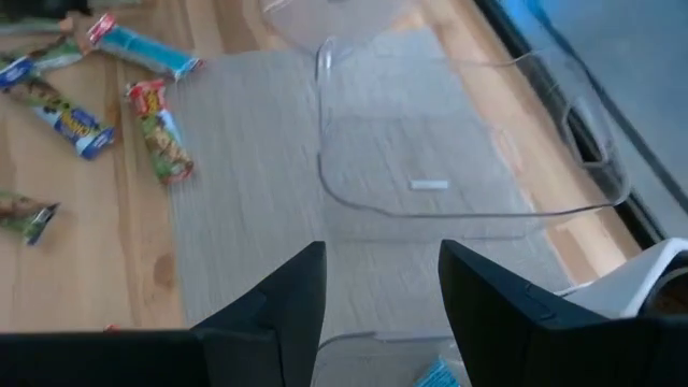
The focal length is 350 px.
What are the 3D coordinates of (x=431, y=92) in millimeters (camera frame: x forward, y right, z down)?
(438, 101, -127)

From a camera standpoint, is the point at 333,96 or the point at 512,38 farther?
the point at 512,38

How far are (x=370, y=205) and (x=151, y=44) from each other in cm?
31.0

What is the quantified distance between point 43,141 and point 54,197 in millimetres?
67

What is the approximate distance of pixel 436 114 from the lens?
1.393 ft

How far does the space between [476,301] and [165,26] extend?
1.630 feet

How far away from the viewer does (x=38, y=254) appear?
0.300 meters

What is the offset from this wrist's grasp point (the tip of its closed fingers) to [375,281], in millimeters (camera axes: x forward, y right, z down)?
(219, 12, 63)

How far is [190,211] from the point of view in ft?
1.096

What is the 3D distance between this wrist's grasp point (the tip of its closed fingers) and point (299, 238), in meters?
0.236

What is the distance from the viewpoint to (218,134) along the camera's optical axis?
37.3 cm

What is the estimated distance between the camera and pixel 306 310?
0.080 meters

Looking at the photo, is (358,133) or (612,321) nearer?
(612,321)

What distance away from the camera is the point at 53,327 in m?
0.279

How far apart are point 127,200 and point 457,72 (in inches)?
16.25

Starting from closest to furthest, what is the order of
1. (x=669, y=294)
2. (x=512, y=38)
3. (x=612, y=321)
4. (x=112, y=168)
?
1. (x=612, y=321)
2. (x=669, y=294)
3. (x=112, y=168)
4. (x=512, y=38)

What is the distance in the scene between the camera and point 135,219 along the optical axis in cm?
32.4

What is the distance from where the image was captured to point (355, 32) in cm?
46.7

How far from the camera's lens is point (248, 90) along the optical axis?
40.4 cm

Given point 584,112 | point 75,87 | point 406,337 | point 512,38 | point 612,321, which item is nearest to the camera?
point 612,321

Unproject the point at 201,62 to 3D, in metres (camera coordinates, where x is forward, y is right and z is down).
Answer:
(0.409, -0.177, -0.155)

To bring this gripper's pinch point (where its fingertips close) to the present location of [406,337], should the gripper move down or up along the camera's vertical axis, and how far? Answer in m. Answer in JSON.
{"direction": "down", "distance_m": 0.109}

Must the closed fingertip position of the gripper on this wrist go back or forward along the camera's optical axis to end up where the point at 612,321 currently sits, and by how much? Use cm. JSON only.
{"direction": "back", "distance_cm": 6.6}

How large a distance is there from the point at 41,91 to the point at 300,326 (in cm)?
43.3

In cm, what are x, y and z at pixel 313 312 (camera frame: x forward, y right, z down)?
(8.6, -0.9, 2.9)

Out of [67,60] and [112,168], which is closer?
[112,168]
